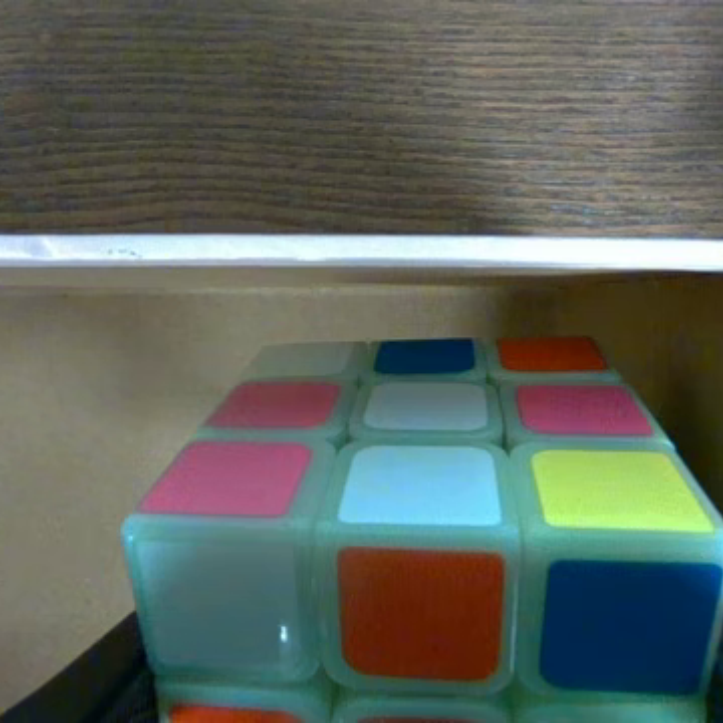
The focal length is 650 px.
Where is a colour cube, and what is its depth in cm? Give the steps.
Position in the image: (418, 521)
Edge pixels: (317, 566), (516, 570)
Apparent size = sqrt((516 - 317)**2 + (570 - 566)**2) = 199 px
Physical size ~ 1.9 cm
Depth = focal length * physical size / apparent size = 650 * 1.9 / 199 = 6.2 cm
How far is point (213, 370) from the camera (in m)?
0.169
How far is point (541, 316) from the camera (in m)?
0.168
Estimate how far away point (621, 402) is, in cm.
8.7
